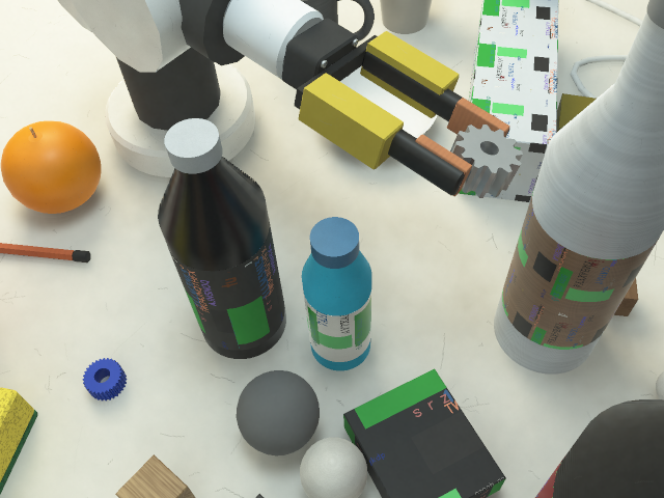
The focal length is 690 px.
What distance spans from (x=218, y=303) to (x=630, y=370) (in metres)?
0.305

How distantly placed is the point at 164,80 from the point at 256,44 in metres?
0.162

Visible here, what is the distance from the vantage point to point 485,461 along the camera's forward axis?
1.465 feet

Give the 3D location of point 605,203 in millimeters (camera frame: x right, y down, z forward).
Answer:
(141, -23, 356)

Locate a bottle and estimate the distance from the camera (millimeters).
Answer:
(337,295), 433 millimeters

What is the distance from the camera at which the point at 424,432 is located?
1.507 feet

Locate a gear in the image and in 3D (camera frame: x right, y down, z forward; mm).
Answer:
(487, 160), at (91, -52, 402)

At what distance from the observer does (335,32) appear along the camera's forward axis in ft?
1.453

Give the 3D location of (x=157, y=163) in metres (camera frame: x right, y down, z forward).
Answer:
(-0.157, -0.077, 0.616)

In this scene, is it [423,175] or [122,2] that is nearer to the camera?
[423,175]

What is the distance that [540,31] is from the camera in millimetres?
624

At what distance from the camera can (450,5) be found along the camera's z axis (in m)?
0.769

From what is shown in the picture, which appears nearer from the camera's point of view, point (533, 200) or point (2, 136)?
point (533, 200)

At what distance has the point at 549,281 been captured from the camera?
1.389 feet

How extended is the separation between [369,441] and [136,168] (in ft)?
1.118

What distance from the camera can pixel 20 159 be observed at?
0.560 meters

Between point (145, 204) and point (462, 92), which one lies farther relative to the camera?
point (462, 92)

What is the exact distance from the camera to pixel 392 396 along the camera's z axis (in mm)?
474

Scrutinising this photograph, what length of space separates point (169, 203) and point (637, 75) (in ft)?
0.849

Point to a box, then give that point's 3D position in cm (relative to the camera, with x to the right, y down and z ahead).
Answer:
(422,444), at (6.0, 12.9, 45.4)
